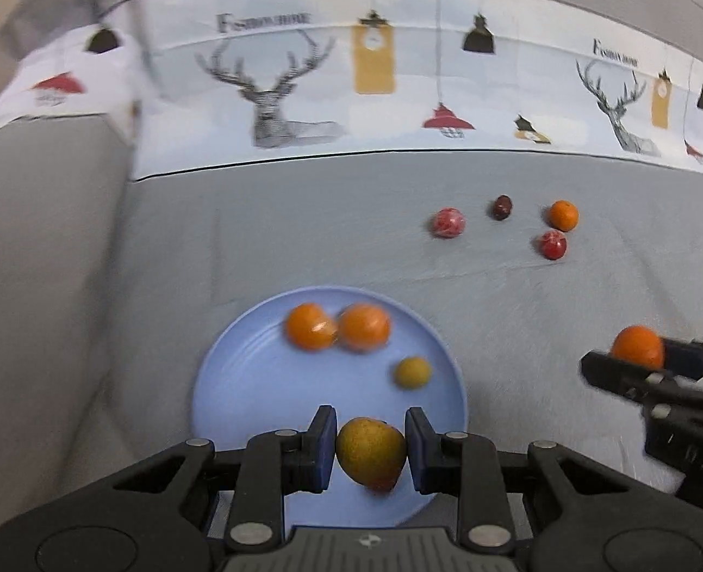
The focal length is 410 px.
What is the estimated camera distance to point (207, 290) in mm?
361

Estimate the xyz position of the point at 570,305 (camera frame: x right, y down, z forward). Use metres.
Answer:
(0.222, 0.017, 0.370)

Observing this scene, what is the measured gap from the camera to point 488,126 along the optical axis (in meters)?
0.561

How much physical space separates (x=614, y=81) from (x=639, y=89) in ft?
0.247

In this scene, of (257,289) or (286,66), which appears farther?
(286,66)

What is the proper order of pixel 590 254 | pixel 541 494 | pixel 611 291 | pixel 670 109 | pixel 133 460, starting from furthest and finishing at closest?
pixel 670 109, pixel 590 254, pixel 611 291, pixel 133 460, pixel 541 494

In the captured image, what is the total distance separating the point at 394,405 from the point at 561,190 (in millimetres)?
383

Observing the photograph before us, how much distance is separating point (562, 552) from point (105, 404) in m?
0.337

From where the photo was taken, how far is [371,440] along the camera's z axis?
0.122m

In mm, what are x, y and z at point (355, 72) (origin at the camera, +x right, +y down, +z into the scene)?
(2, -313, 535)

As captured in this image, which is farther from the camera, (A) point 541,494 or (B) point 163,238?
(B) point 163,238

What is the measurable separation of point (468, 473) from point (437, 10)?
62.6cm

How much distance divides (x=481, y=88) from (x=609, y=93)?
285 millimetres

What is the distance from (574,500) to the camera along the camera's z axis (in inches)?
2.38

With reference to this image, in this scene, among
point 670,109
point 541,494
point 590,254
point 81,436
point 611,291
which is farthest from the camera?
point 670,109

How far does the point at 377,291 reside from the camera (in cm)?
37.3

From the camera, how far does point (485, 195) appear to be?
46.6 centimetres

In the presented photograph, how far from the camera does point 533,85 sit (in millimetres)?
571

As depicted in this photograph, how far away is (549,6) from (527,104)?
19.0cm

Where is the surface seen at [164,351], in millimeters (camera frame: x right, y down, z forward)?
(-162, 54, 320)

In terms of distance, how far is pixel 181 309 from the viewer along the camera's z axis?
347 mm

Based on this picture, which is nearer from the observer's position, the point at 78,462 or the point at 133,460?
the point at 78,462

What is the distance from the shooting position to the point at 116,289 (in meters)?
0.354
